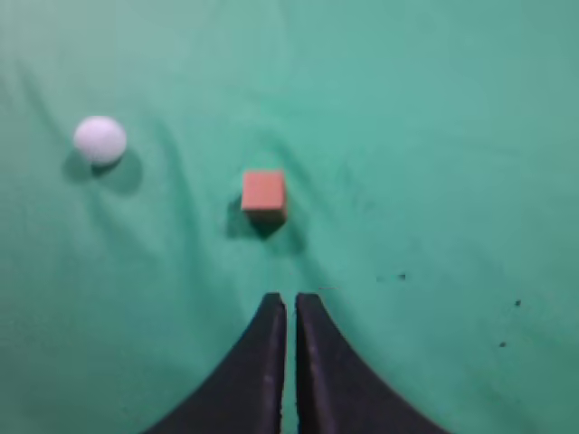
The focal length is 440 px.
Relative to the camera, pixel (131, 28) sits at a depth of 46.6cm.
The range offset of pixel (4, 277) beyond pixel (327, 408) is 28.6cm.
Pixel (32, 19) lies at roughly 48.9cm from the camera.
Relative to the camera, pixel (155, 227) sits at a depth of 35.9cm.
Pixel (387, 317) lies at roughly 31.0cm from the camera.
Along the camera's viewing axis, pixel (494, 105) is 37.8cm out.
